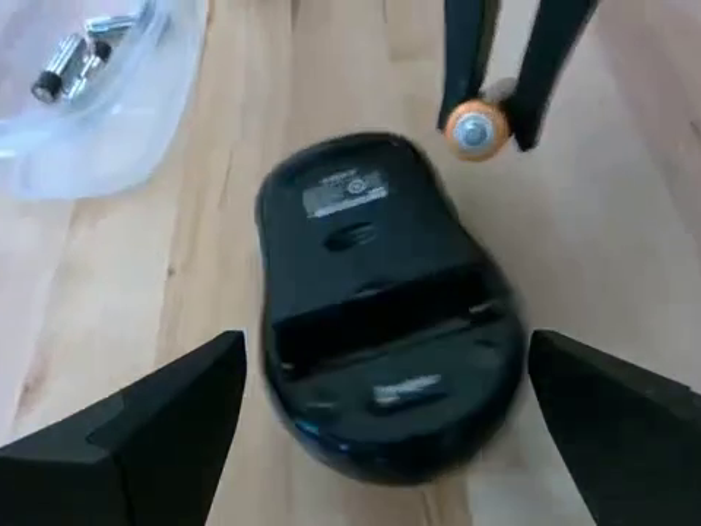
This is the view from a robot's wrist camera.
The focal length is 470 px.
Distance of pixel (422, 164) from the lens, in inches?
5.5
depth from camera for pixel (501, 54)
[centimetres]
20.5
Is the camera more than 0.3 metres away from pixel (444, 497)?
Nope
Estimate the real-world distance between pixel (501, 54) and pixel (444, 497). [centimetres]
17.7
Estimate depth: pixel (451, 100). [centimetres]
12.2
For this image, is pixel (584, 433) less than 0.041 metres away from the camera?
Nope
